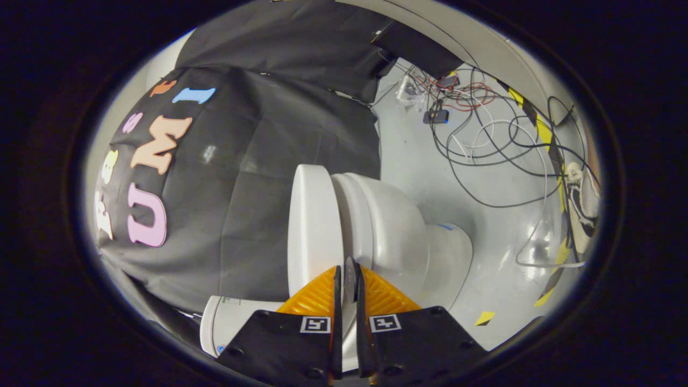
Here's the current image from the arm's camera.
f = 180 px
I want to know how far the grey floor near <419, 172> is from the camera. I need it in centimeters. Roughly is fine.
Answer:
I'd estimate 61 cm.
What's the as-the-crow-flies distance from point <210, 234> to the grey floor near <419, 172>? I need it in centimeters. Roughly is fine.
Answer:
approx 85 cm
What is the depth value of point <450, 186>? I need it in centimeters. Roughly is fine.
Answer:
The camera is 46 cm from point <450, 186>.
